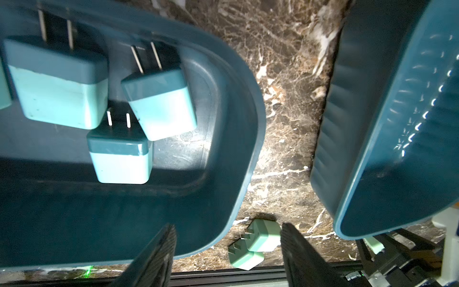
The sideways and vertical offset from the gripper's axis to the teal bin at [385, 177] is 227 millimetres to the right and 61 millimetres down.
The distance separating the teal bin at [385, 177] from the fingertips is 264 millimetres.
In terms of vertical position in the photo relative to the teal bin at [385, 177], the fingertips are further down.
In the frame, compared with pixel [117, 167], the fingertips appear lower.
